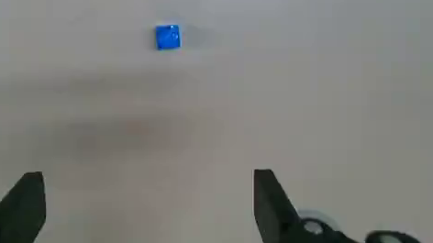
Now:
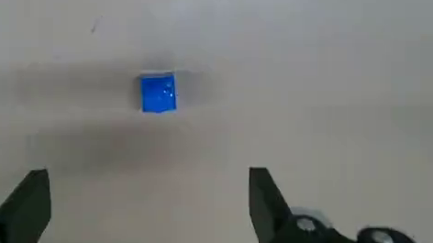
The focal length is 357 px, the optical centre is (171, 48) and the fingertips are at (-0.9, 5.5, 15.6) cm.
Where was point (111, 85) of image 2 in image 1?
[133, 34]
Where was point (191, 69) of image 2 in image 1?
[191, 22]
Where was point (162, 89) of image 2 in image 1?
[170, 33]
